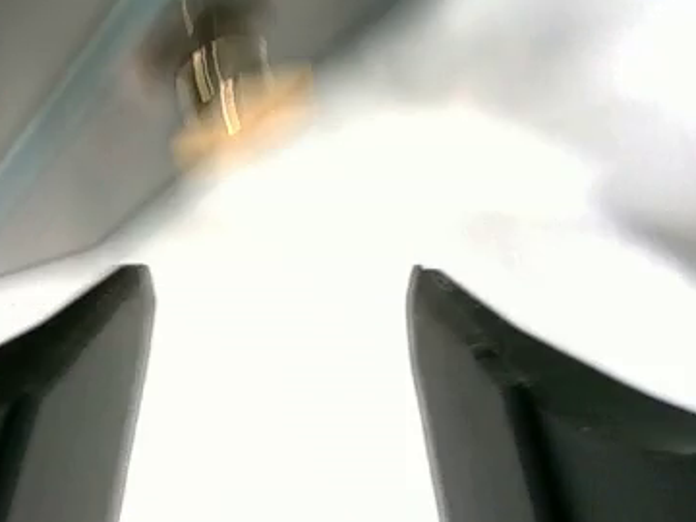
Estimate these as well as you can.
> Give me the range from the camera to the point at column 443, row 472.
about 0.13 m
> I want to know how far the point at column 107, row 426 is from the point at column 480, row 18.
about 0.12 m
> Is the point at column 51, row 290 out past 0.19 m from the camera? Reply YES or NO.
YES
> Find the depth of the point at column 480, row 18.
about 0.17 m
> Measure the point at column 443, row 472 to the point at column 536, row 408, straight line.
about 0.05 m
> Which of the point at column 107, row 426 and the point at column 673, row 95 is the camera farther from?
the point at column 673, row 95
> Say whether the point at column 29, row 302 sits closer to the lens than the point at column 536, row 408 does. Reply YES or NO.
NO
